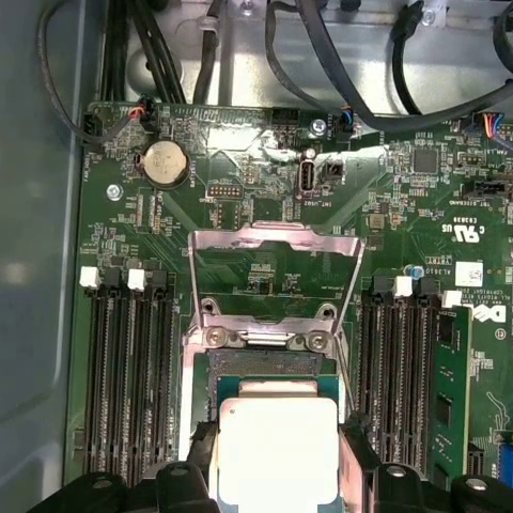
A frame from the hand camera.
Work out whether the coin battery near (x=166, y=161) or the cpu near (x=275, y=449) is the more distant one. In terms of distance to the camera, between the coin battery near (x=166, y=161) and the cpu near (x=275, y=449) the larger belongs to the coin battery.
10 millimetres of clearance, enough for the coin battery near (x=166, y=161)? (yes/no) no
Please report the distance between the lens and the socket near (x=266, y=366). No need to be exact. The socket near (x=266, y=366) has a depth from the camera of 19 centimetres.
